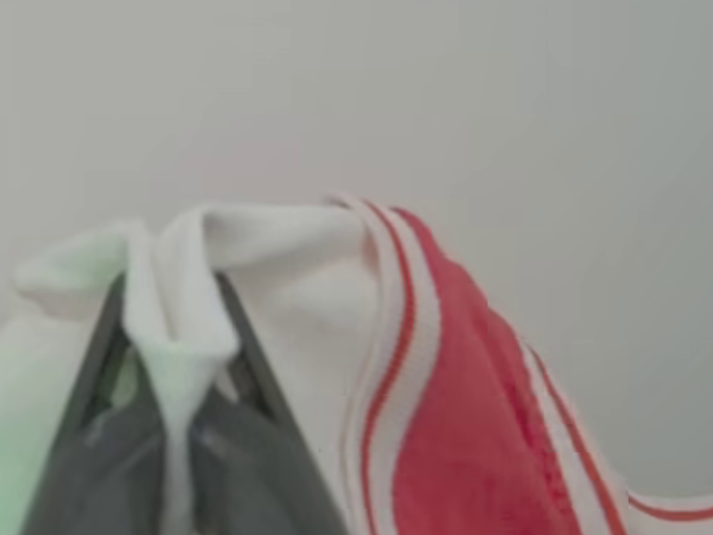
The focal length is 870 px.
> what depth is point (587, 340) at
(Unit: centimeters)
Approximately 38.7 centimeters.
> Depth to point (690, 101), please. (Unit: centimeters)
43.1 centimeters or so.
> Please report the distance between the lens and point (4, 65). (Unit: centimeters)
30.7 centimeters from the camera.
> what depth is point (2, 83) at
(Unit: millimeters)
308 millimeters from the camera.
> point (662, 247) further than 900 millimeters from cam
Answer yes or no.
no
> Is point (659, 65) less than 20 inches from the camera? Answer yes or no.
yes
